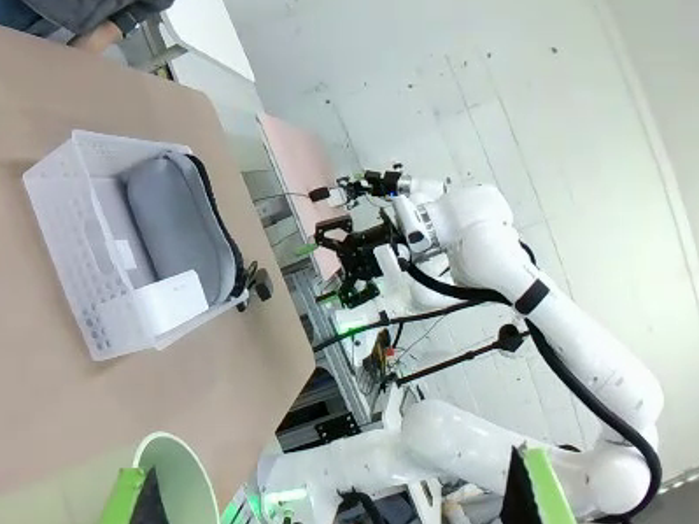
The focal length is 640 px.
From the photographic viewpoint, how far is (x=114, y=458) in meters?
0.317

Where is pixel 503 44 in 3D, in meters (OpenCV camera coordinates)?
(0.820, -1.130, 3.137)

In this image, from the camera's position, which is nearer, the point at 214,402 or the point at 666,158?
the point at 214,402

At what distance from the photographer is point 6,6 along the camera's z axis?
2.108 ft

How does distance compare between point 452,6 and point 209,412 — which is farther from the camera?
point 452,6

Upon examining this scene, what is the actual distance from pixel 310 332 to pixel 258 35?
1.951 metres

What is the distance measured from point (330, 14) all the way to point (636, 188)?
187.3 cm

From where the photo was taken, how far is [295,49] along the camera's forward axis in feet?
10.915

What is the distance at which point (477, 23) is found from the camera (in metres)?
3.140

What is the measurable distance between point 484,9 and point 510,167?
2.763ft

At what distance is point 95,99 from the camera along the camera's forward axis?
29.08 inches

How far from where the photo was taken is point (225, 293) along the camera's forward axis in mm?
719

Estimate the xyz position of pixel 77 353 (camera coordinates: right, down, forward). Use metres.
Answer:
(-0.245, 0.082, 0.536)

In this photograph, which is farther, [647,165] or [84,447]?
[647,165]

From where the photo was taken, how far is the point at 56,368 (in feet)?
1.636

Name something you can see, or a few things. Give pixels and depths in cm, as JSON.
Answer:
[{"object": "grey pouch", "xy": [163, 211], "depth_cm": 71.9}]

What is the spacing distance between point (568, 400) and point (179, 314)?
10.476 ft

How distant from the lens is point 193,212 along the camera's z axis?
71.7cm
